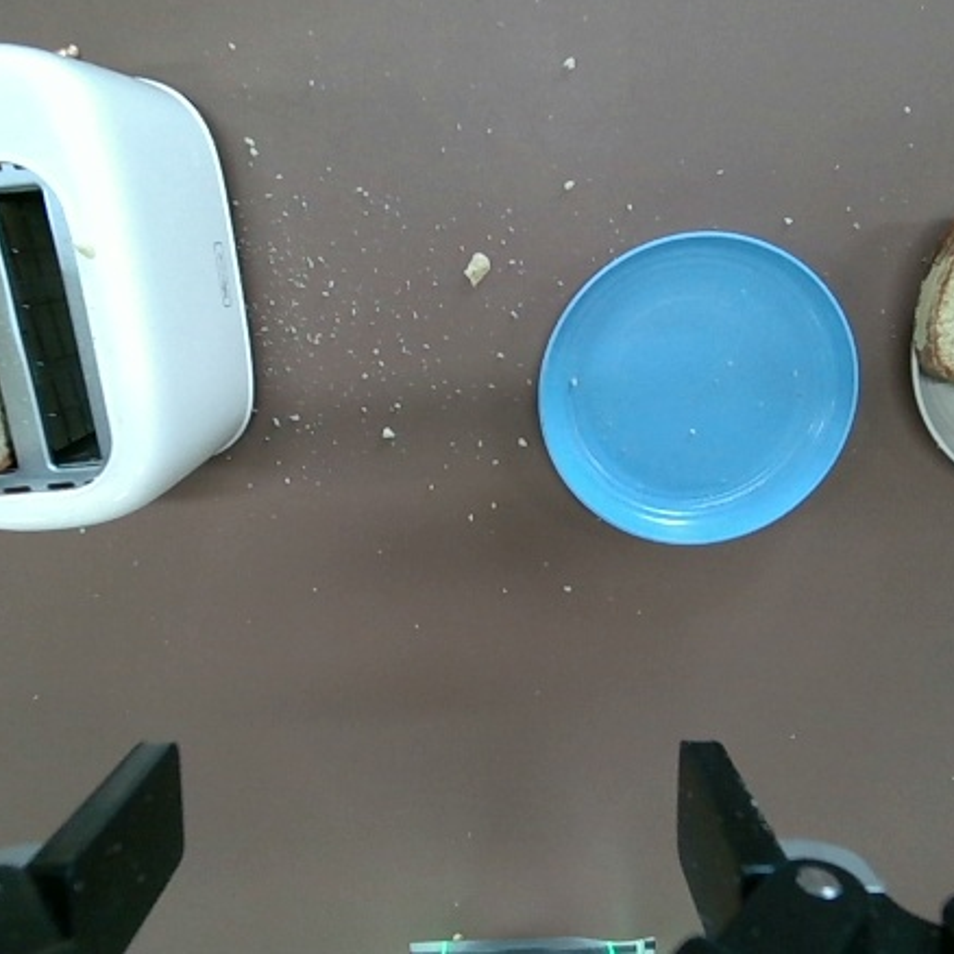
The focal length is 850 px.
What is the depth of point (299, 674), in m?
0.607
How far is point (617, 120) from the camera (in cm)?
50.4
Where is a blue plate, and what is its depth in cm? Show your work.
Location: (700, 367)
Endpoints: (539, 387), (857, 387)
Size in pixels = 857 − 539 = 318 px
True size ≈ 19.7 cm
Distance = focal length × true size / size in pixels = 850 × 19.7 / 318 = 52.7 cm
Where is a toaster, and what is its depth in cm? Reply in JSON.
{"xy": [75, 170], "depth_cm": 36.4}
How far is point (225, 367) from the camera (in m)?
0.485
